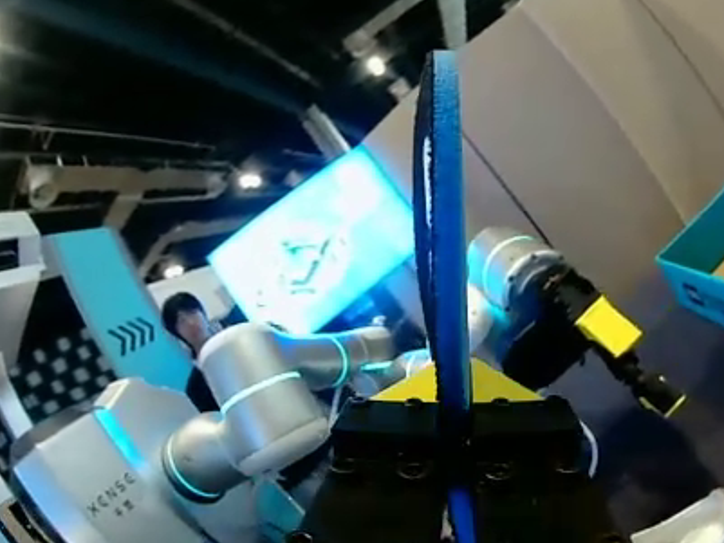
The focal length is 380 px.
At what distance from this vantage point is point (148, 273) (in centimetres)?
643.8

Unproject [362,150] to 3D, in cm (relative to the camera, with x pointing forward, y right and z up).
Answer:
(194.0, -1.4, 63.1)

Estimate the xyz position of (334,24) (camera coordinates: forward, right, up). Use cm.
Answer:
(503.5, -63.6, 376.2)

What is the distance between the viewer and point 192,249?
21.240 feet

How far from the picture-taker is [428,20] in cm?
542.2

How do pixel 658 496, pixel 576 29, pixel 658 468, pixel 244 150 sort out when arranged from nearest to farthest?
pixel 658 496
pixel 658 468
pixel 576 29
pixel 244 150

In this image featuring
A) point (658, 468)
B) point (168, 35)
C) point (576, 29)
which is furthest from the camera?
point (168, 35)

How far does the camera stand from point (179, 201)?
6.38m

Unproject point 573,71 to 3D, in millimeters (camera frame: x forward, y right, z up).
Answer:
(1428, 977, 962)

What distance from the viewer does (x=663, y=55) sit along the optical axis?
1.33m

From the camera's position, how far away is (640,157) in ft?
4.63

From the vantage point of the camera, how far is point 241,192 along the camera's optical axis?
6422 millimetres

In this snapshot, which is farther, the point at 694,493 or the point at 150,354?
the point at 150,354

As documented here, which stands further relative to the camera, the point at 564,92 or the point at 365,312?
the point at 365,312

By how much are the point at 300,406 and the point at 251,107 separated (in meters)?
6.34

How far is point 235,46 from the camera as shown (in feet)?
14.67

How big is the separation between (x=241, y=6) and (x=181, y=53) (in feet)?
3.25

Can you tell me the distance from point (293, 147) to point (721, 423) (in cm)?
673.1

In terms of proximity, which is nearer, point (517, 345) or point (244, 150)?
point (517, 345)

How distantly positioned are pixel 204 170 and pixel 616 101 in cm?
652.0

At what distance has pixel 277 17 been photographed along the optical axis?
437.6cm

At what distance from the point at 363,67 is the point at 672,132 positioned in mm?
5738

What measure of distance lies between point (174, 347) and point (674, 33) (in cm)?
376.4
